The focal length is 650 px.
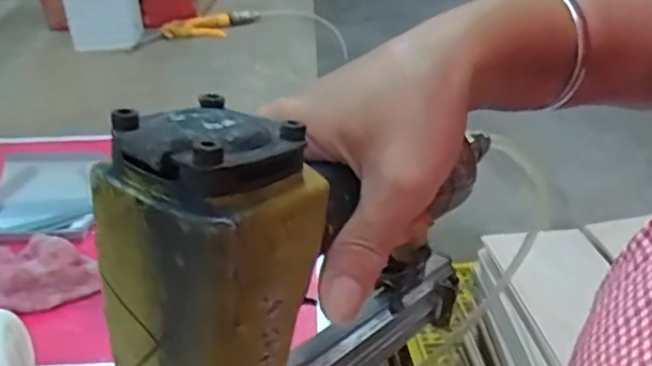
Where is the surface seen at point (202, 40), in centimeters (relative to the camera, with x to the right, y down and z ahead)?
(-22.5, -26.0, 118.4)

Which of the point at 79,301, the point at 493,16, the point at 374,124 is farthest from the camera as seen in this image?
the point at 79,301

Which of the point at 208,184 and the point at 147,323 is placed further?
the point at 147,323

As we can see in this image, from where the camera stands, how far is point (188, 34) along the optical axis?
3.975 feet

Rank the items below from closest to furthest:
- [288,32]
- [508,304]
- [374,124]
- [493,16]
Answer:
1. [374,124]
2. [493,16]
3. [508,304]
4. [288,32]

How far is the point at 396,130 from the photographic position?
24.8 cm

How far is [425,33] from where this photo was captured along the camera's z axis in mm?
276

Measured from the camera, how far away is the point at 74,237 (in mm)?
638

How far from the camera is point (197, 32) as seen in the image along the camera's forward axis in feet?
3.984

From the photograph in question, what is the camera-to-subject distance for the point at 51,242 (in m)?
0.595

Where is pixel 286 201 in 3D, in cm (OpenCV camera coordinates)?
(-1.2, 0.6, 19.5)

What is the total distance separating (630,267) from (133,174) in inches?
6.48

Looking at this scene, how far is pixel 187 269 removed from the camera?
18.1cm

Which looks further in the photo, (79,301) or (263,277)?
(79,301)

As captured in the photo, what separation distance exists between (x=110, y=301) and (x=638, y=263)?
6.90 inches

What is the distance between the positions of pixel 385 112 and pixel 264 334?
0.315 ft

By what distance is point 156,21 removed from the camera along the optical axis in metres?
1.280

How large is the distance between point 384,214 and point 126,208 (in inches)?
3.85

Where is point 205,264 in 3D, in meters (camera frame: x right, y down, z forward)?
(-0.034, 0.023, 0.178)

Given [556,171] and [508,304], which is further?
[556,171]

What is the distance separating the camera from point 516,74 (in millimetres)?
298

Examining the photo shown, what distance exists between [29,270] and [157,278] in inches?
16.53

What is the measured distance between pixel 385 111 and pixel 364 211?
3.9 centimetres
